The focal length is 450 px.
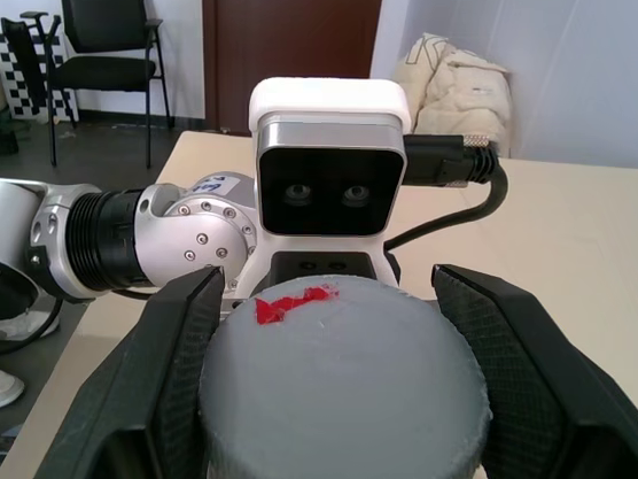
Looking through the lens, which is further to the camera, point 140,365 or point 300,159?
point 300,159

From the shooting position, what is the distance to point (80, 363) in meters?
0.31

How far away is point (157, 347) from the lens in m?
0.07

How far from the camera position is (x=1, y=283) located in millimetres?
228

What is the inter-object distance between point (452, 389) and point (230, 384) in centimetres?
3.6

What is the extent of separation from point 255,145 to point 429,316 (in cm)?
7.2

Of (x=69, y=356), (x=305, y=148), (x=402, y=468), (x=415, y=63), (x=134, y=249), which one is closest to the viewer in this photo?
(x=402, y=468)

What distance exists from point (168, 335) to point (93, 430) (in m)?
0.02

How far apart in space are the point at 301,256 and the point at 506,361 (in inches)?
3.66

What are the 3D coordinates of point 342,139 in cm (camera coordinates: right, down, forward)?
(0.6, -2.8, 12.5)

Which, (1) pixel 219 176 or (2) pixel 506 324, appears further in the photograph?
(1) pixel 219 176

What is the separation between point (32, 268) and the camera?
0.766 ft

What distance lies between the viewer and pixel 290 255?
0.16 metres

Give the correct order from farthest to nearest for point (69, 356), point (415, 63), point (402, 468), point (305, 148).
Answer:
point (415, 63) > point (69, 356) > point (305, 148) > point (402, 468)

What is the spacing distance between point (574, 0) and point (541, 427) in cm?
125.0

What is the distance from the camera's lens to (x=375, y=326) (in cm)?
8.3

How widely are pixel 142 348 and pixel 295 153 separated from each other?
7.3cm

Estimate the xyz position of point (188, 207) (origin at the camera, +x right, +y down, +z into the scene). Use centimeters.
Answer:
(-6.6, -1.6, 22.7)

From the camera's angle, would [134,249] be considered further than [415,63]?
No

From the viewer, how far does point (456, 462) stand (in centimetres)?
6.5

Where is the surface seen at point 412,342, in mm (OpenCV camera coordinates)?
(16, 18, 80)

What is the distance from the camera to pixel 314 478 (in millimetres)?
61

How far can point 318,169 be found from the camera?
0.429 feet
